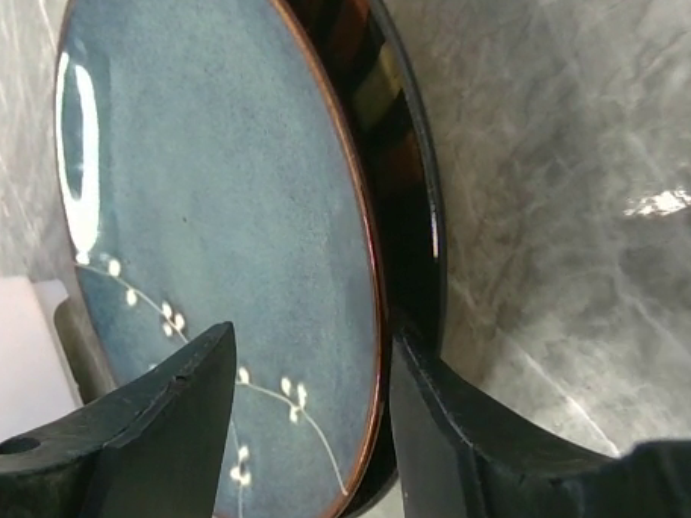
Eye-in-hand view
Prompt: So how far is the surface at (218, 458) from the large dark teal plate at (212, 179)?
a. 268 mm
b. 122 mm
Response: b

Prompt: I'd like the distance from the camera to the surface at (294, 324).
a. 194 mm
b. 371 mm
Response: a

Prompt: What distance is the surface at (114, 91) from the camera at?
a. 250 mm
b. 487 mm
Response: a

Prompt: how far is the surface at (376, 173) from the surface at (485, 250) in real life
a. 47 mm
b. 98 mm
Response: a

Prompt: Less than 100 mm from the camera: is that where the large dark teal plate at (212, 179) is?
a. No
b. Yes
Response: a

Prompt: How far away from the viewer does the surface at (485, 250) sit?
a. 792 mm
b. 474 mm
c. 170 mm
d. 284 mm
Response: c

